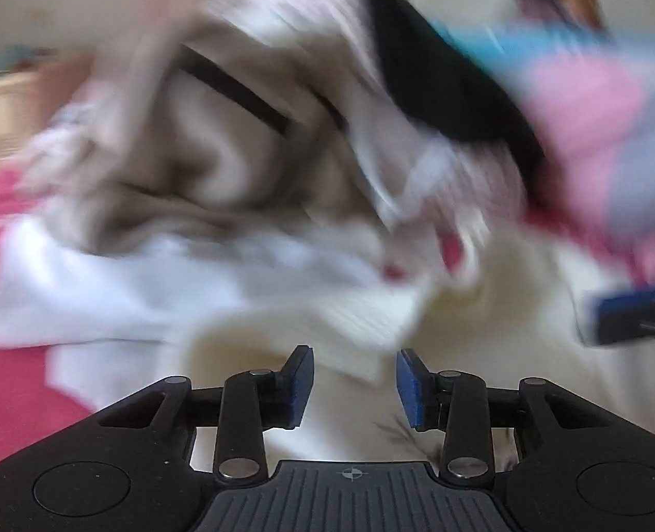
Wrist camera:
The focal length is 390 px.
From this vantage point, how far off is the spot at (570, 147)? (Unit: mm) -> 407 mm.
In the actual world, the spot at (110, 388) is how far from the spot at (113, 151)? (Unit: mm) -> 180 mm.
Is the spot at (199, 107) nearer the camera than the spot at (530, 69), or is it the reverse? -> The spot at (199, 107).
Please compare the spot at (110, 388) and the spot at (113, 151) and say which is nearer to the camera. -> The spot at (110, 388).
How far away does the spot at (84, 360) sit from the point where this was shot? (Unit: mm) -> 208 mm.
